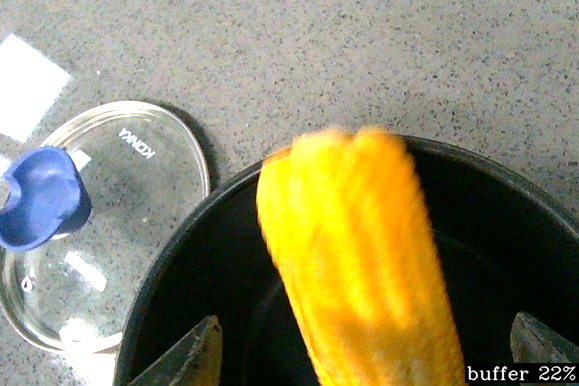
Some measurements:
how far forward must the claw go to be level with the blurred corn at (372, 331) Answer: 0.7 inches.
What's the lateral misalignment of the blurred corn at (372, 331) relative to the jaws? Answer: 0.2 inches to the right.
